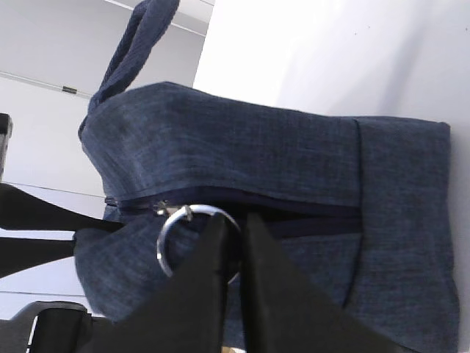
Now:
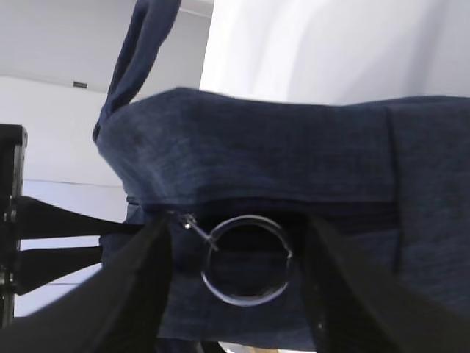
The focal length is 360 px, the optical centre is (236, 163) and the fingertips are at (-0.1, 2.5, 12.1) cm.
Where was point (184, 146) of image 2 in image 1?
[166, 135]
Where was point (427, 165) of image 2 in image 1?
[390, 177]
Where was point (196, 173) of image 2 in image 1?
[174, 160]
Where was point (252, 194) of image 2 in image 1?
[226, 185]
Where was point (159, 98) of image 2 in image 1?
[147, 90]
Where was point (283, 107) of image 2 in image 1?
[262, 109]
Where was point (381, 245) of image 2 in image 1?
[343, 247]
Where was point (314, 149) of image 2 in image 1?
[287, 151]
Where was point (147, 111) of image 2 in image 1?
[135, 101]
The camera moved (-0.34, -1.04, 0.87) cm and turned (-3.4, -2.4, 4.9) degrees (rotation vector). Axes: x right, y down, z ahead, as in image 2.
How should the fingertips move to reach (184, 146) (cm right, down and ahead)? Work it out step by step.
Match in image 1: (166, 135)
Lens distortion: small
Corrected for the turn = (166, 135) rotated by (3.4, 2.4, -4.9) degrees = (178, 119)
Disparity in y = 119 - 146 = -27 px
Pixels from centre = 119 - 163 = -44 px
Depth = (focal length * move down - pixels from centre * move ahead) / disparity = (360 * (-1.04) - (-44) * 0.87) / (-27) = (-374.4 - (-38.28)) / (-27) = -336.12 / (-27) = 12.4 cm
Right of the camera = (x - centre x) * depth / focal length = (184 - 236) * 12.4 / 360 = -1.8 cm
Down from the camera = (y - centre y) * depth / focal length = (146 - 163) * 12.4 / 360 = -0.6 cm
Offset = (right, down, depth) - fingertips = (-1.8, -0.6, 12.4) - (-0.1, 2.5, 12.1) = (-1.7, -3.1, 0.3) cm
If I closed now, would that point be between the fingertips? no
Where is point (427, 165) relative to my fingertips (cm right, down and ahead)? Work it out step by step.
Match in image 1: (390, 177)
Lens distortion: small
Corrected for the turn = (390, 177) rotated by (3.4, 2.4, -4.9) degrees = (408, 142)
Disparity in y = 142 - 165 = -23 px
Pixels from centre = 142 - 163 = -21 px
Depth = (focal length * move down - pixels from centre * move ahead) / disparity = (360 * (-1.04) - (-21) * 0.87) / (-23) = (-374.4 - (-18.27)) / (-23) = -356.13 / (-23) = 15.5 cm
Right of the camera = (x - centre x) * depth / focal length = (427 - 236) * 15.5 / 360 = 8.2 cm
Down from the camera = (y - centre y) * depth / focal length = (165 - 163) * 15.5 / 360 = 0.1 cm
Offset = (right, down, depth) - fingertips = (8.2, 0.1, 15.5) - (-0.1, 2.5, 12.1) = (8.3, -2.4, 3.4) cm
If I closed now, would that point be between the fingertips? no
